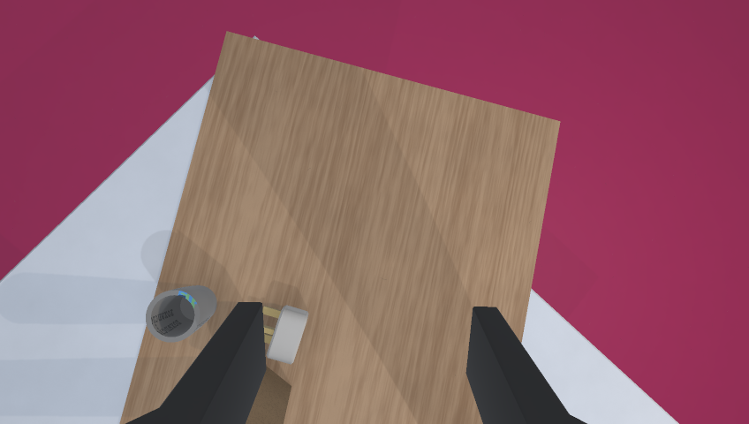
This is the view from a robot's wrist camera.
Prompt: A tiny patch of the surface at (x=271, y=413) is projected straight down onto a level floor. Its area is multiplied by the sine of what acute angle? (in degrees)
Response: 0 deg

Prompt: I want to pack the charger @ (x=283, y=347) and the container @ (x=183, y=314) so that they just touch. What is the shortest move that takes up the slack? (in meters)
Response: 0.037 meters

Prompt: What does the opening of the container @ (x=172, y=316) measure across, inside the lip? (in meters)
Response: 0.030 meters

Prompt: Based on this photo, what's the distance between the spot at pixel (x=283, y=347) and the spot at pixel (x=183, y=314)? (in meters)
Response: 0.093 meters

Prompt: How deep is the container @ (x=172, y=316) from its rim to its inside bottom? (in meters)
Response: 0.053 meters

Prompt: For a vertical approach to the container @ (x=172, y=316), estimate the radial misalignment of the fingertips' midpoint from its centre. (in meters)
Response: 0.121 meters

